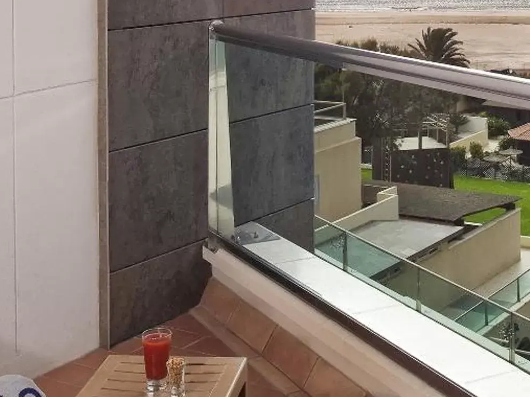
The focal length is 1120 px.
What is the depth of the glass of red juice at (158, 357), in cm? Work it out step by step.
Endpoints: (156, 327), (156, 393)
Real size ≈ 14.5 cm
Size in the image = 393 - 327 = 66 px
Depth = focal length × real size / size in the image = 1120 × 14.5 / 66 = 246.1 cm
